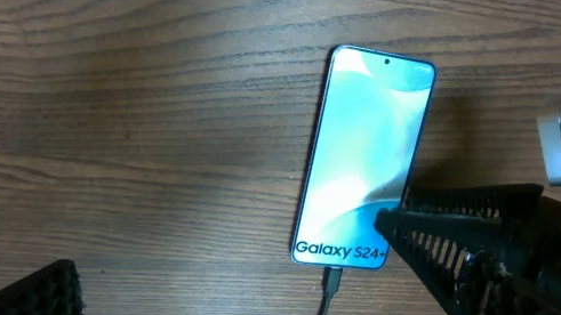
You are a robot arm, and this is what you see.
<question>I want to know the distance between the gripper fingertips and the phone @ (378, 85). Report lengths in centimeters. A rough figure will do.</question>
<answer>19 cm</answer>
